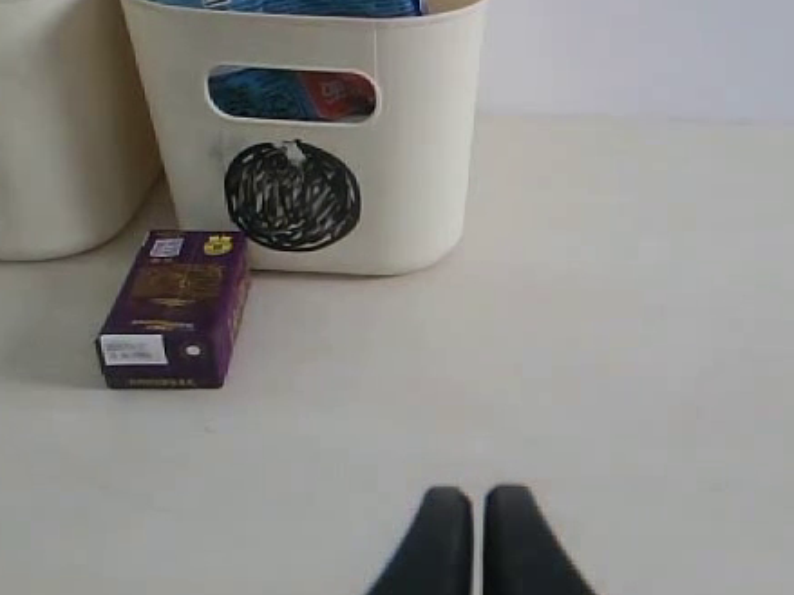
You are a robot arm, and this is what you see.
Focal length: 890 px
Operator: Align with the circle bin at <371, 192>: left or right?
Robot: Left.
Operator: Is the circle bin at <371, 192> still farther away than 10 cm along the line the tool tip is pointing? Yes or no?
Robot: Yes.
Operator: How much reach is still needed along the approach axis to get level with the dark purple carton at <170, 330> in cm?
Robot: Approximately 25.8 cm.
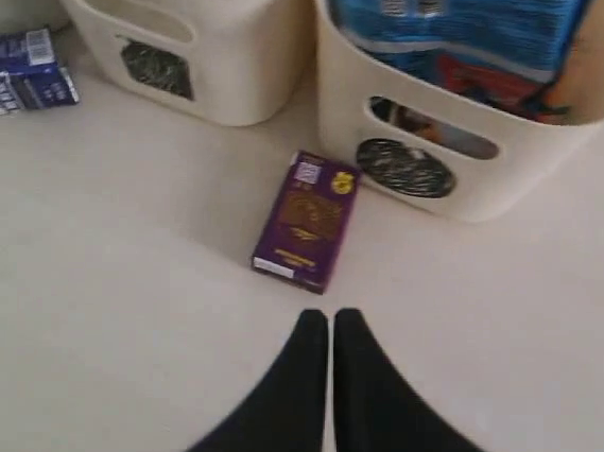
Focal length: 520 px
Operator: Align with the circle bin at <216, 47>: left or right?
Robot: Left.
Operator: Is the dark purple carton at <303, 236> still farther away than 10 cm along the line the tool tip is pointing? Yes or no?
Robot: Yes.
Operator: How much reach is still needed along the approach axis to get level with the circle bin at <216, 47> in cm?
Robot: Approximately 22.4 cm.
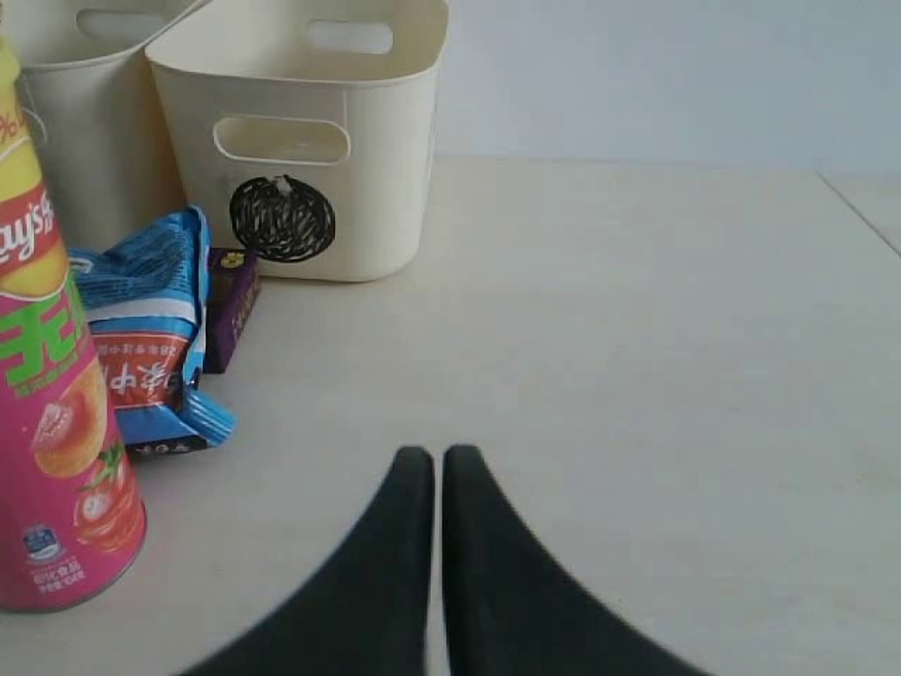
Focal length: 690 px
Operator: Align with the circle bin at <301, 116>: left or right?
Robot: Left.
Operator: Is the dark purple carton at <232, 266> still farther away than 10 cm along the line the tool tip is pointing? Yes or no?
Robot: Yes.
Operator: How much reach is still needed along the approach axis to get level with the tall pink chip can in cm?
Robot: Approximately 11.4 cm.
